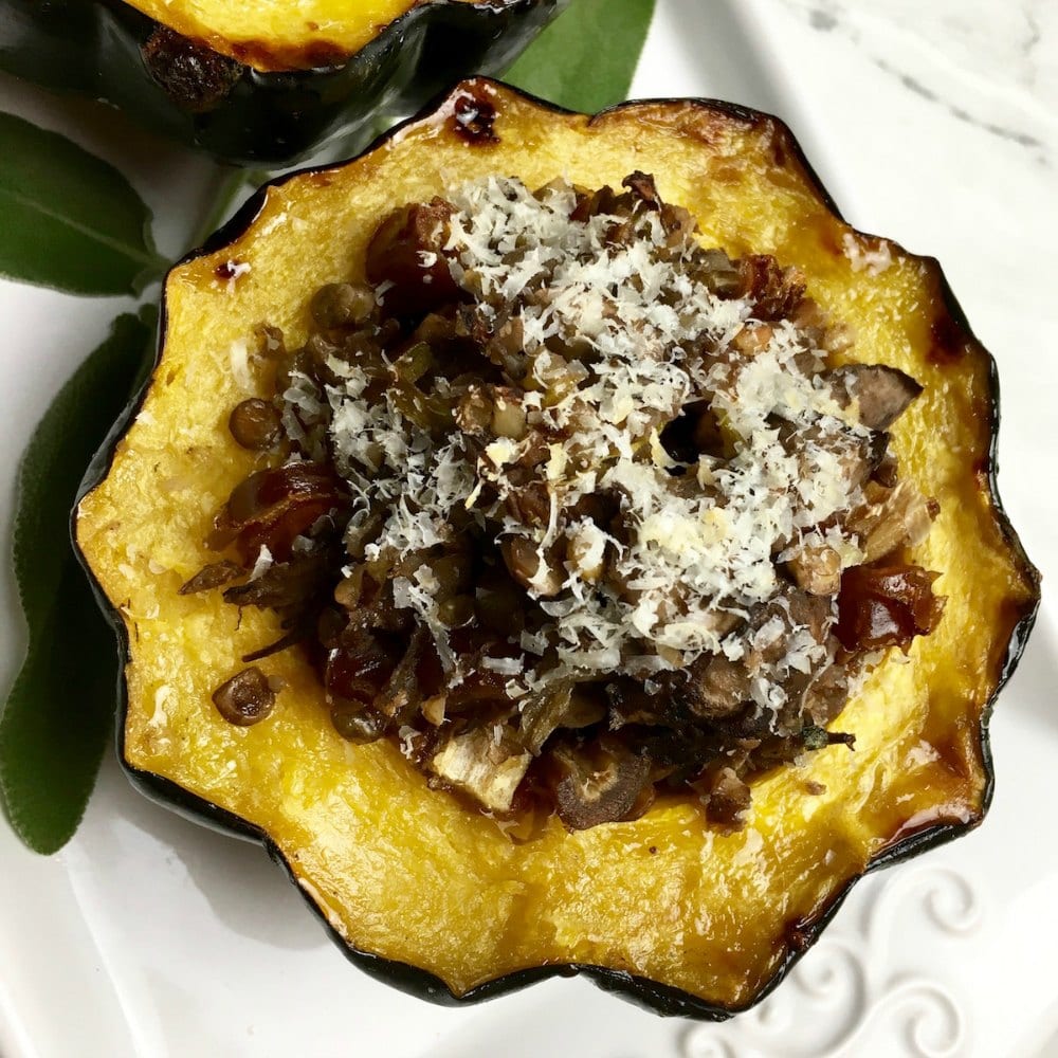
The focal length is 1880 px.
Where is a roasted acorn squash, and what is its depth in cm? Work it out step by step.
Location: (371, 798)
Edges: (164, 346), (934, 842)
Apparent span = √((934 - 164)² + (842 - 346)²) = 916 px
Physical span ≈ 11.4 cm
Depth = focal length · physical span / apparent span = 1880 · 11.4 / 916 = 23.4 cm
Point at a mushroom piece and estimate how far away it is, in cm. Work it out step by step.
Location: (598, 783)
Edges: (555, 798), (650, 765)
Apparent span = √((650 - 555)² + (798 - 765)²) = 101 px
Physical span ≈ 1.2 cm
Depth = focal length · physical span / apparent span = 1880 · 1.2 / 101 = 22.3 cm
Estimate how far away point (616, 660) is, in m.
0.217
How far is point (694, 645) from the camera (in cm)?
21.6
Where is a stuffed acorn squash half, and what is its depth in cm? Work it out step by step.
Location: (564, 553)
Edges: (164, 346), (986, 761)
Apparent span = √((986 - 164)² + (761 - 346)²) = 921 px
Physical span ≈ 11.1 cm
Depth = focal length · physical span / apparent span = 1880 · 11.1 / 921 = 22.7 cm
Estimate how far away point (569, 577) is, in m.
0.214
